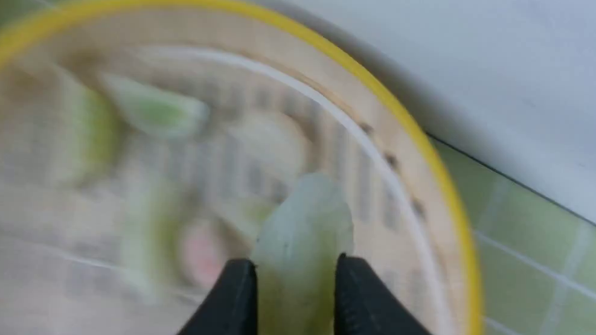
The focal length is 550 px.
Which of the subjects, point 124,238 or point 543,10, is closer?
point 543,10

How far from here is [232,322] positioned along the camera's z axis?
88 millimetres

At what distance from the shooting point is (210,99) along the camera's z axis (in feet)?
0.898

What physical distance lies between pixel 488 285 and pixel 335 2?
0.544 ft

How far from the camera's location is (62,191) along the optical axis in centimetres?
26.6

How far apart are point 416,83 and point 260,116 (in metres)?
0.080

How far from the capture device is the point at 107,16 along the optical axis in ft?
0.811

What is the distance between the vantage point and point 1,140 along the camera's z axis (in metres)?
0.258

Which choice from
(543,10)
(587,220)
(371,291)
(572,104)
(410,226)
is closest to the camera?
(371,291)

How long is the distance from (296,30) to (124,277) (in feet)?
0.475

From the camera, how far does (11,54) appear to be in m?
0.242

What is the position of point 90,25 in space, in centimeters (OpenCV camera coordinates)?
(-9.5, -6.5, 24.7)

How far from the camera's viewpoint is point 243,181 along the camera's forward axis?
0.875ft

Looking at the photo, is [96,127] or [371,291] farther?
[96,127]

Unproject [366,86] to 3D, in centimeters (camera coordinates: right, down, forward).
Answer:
(3.2, -3.8, 25.8)

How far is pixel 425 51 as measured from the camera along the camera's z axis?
0.250m

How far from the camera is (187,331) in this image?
0.284ft

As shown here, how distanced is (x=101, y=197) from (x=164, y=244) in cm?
4.1

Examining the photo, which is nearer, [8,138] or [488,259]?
[8,138]

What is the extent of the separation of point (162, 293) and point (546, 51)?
0.198m

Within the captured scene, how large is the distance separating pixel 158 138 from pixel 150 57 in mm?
41

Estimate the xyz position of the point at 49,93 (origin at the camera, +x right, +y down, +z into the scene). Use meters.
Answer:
(-0.119, -0.035, 0.258)

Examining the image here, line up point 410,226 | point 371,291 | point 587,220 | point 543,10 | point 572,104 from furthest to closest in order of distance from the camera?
point 587,220, point 410,226, point 572,104, point 543,10, point 371,291
